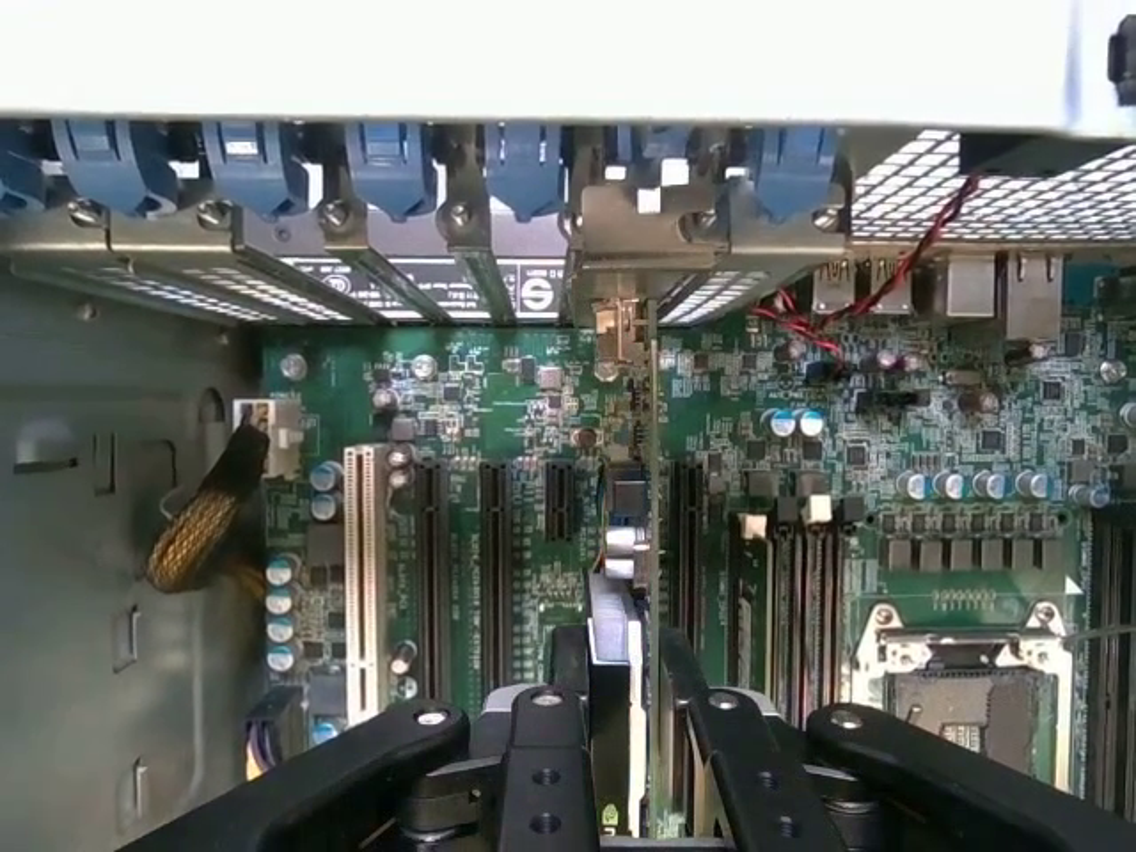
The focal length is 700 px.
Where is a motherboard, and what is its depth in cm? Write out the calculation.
Location: (941, 435)
Endpoints: (268, 528), (1092, 528)
Size in pixels = 1092 − 268 = 824 px
Real size ≈ 27.3 cm
Depth = focal length × real size ÷ size in pixels = 700 × 27.3 ÷ 824 = 23.2 cm
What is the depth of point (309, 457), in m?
0.22
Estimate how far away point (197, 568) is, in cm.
16.1
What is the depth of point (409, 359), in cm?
22.4
